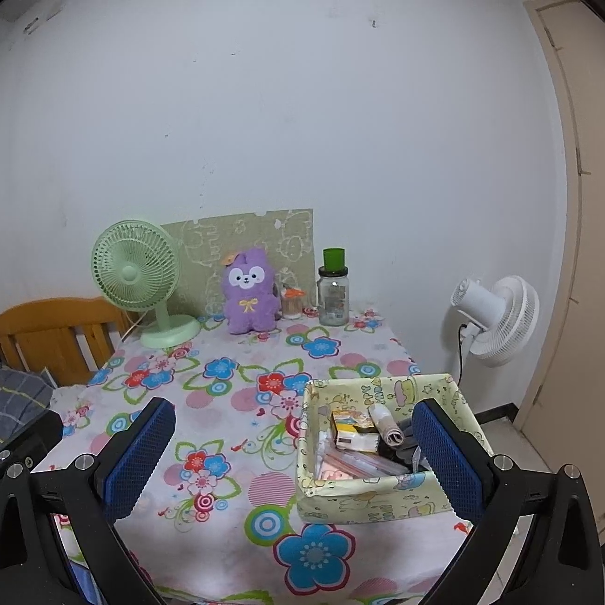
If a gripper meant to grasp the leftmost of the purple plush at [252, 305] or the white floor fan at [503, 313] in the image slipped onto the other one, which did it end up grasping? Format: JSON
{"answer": "the white floor fan"}
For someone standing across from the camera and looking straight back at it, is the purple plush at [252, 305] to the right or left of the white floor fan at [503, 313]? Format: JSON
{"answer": "right"}
